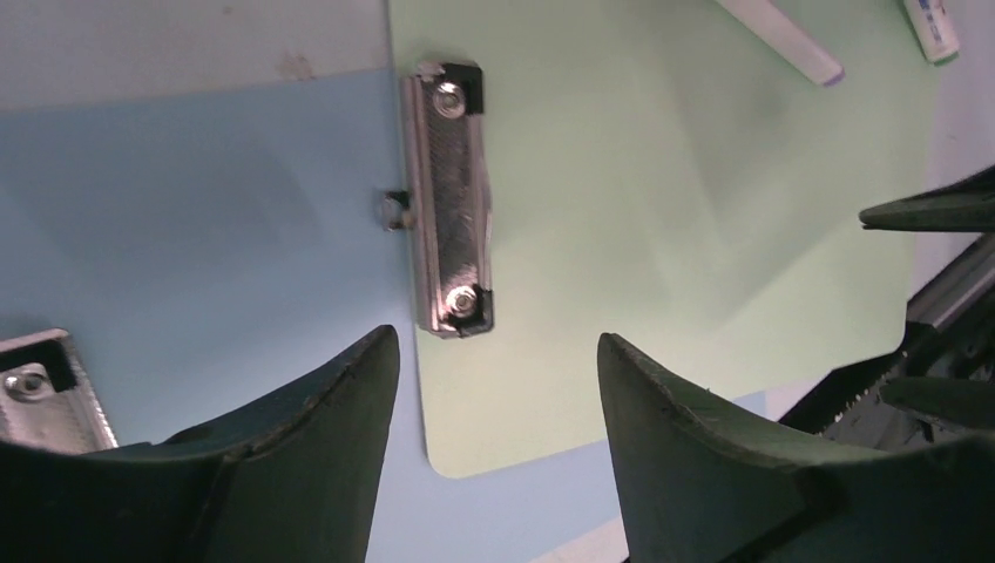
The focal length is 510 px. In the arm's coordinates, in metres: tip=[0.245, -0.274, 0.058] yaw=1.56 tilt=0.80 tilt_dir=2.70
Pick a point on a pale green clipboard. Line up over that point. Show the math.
Pale green clipboard: pixel (689, 169)
Going straight down, the gripper lands at: (451, 314)
Gap right in the picture ≈ 0.116 m
Gap up in the picture ≈ 0.054 m
Picture right, in the arm's axes = (cos(yaw), sin(yaw)) = (cos(1.56), sin(1.56)) = (0.011, 1.000)
Picture up, in the arm's axes = (-sin(yaw), cos(yaw)) = (-1.000, 0.011)
Move = gap right × picture right + gap up × picture up = 0.116 × (0.011, 1.000) + 0.054 × (-1.000, 0.011) = (-0.053, 0.117) m
Goal = tip + move = (0.245, -0.274) + (-0.053, 0.117) = (0.192, -0.157) m
Distance to move = √((-0.053)² + 0.117²) = 0.128 m
Lined up to begin with (within 0.02 m)? 0.128 ≥ 0.02, so no
